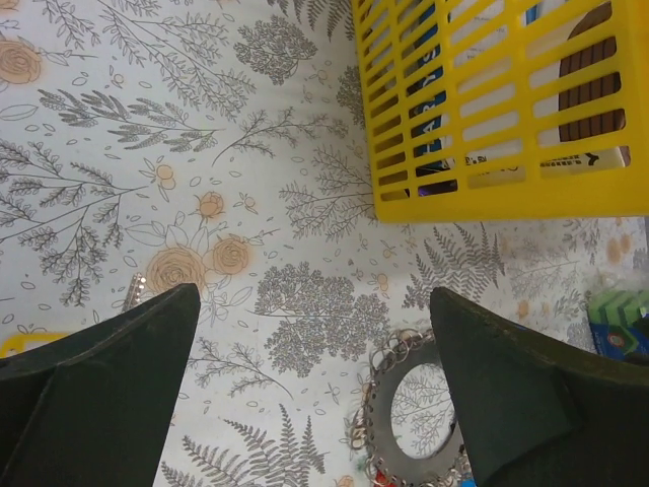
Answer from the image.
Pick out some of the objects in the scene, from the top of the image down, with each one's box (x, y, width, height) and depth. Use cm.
- yellow plastic object: [352, 0, 297, 222], 25.1 cm
- small metal chain: [349, 329, 123, 158], 36.4 cm
- gray oval ring: [366, 342, 97, 145], 36.3 cm

